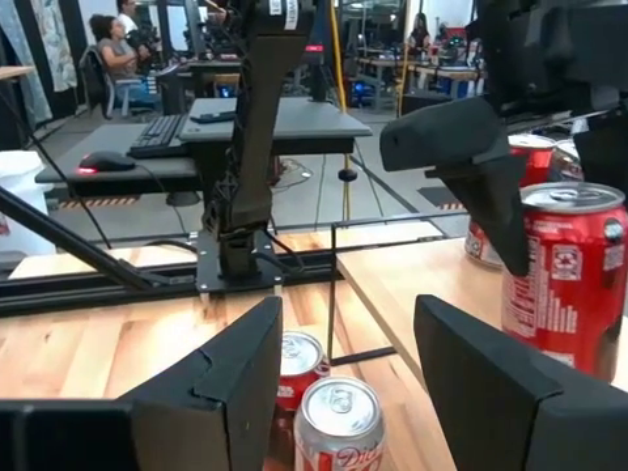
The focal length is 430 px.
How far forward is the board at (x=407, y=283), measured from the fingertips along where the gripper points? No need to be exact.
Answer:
26 centimeters
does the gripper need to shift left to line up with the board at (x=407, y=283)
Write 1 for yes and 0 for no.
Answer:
0
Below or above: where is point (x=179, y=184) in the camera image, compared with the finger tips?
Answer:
above
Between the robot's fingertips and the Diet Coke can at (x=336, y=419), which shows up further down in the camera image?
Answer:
the Diet Coke can at (x=336, y=419)
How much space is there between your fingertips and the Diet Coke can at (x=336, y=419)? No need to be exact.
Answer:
20 centimeters
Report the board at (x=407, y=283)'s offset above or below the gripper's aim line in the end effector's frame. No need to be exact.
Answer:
down by 12 centimeters
